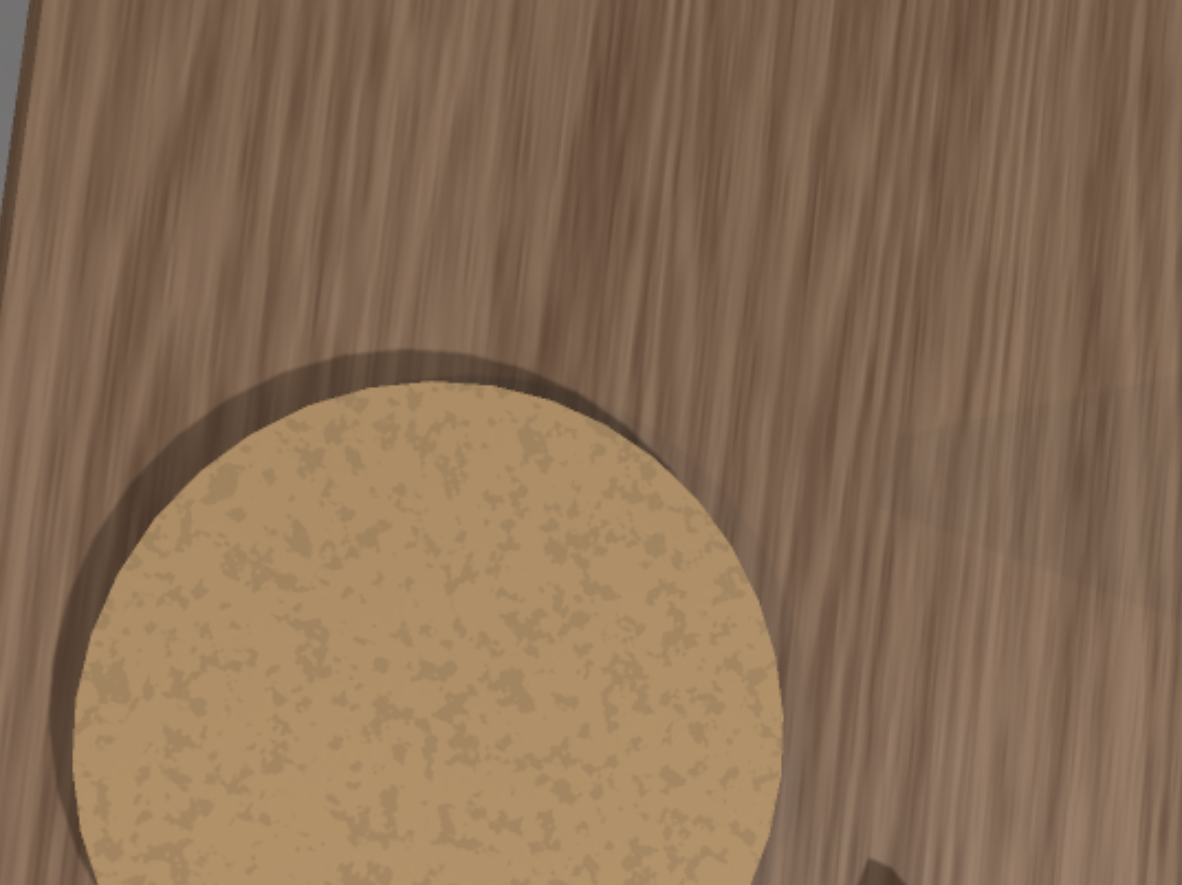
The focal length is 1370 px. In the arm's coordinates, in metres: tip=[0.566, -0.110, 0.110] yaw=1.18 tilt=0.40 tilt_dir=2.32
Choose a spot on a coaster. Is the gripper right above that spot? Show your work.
Coaster: at (428, 734)
Going straight down, the gripper lands at: (417, 707)
Offset right in the image: about 0.002 m
Offset up in the image: about -0.004 m
Image right, in the arm's axes = (cos(yaw), sin(yaw)) = (cos(1.18), sin(1.18)) = (0.381, 0.925)
Image up, in the arm's axes = (-sin(yaw), cos(yaw)) = (-0.925, 0.381)
Move = offset right * image right + offset up * image up = 0.002 * (0.381, 0.925) + (-0.004) * (-0.925, 0.381) = (0.004, 0.000) m
New position = tip + move = (0.566, -0.110) + (0.004, 0.000) = (0.570, -0.110) m
Length of the move = sqrt(0.004^2 + 0.000^2) = 0.004 m
Lined up (within 0.02 m)? 0.004 < 0.02, so yes
